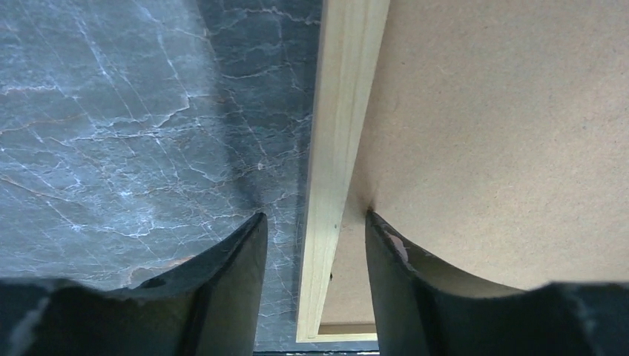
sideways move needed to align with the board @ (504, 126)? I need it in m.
About 0.07 m to the right, I think.
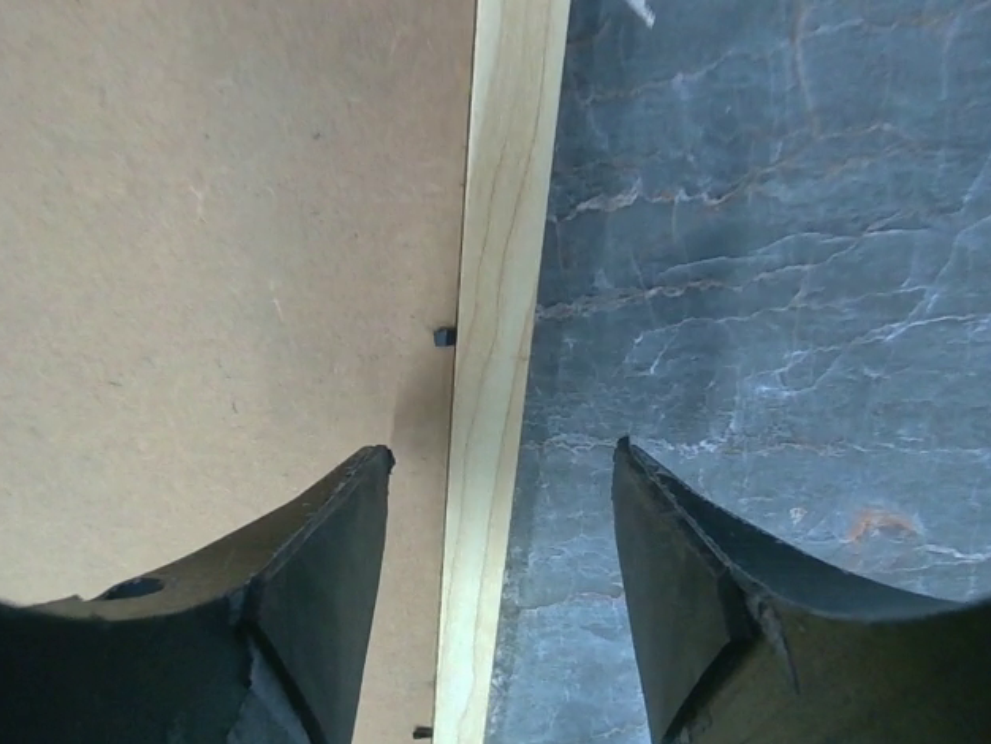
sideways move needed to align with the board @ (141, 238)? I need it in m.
About 0.07 m to the left, I think.
